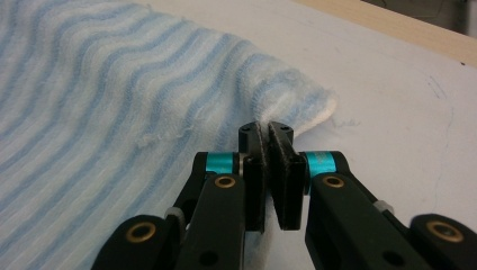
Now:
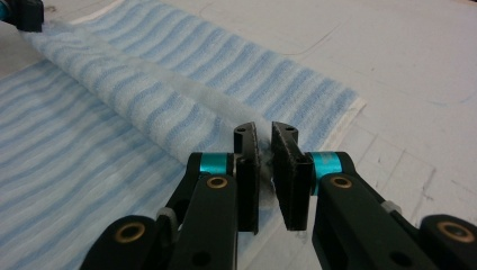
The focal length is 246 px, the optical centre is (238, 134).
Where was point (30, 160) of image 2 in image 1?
out of view
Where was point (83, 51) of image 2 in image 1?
out of view
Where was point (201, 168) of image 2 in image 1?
on the gripper
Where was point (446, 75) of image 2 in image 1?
hidden
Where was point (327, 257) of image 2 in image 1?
on the gripper
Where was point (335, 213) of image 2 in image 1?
on the gripper
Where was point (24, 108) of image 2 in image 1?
out of view
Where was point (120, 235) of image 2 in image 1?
on the gripper
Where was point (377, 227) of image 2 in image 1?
on the gripper
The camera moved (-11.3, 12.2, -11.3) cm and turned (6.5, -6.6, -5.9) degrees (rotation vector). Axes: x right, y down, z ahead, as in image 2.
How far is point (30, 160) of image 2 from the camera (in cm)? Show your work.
Match in image 1: out of view, so can't triangulate
Estimated depth ~ 16.5 cm
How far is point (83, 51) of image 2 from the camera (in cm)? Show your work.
Match in image 1: out of view, so can't triangulate
Estimated depth ~ 22.0 cm
